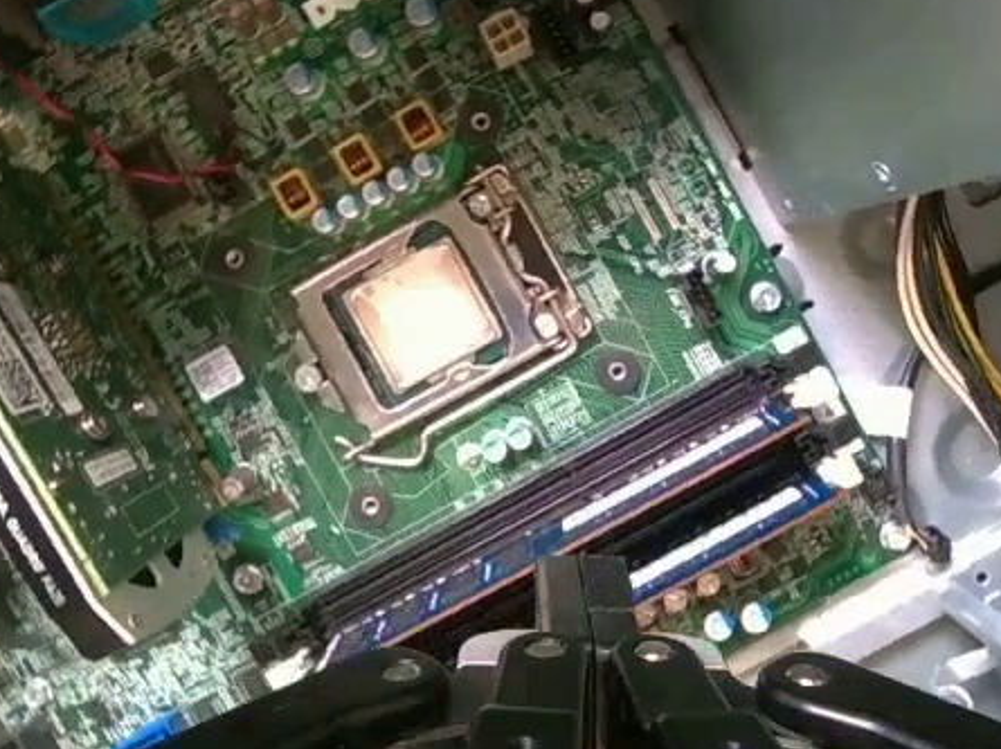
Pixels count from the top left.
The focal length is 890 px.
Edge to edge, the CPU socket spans 0.051 metres.
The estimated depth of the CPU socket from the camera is 0.231 metres.
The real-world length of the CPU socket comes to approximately 0.072 metres.
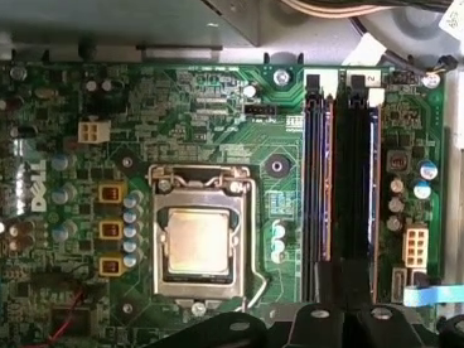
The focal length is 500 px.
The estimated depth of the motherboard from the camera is 0.243 metres.
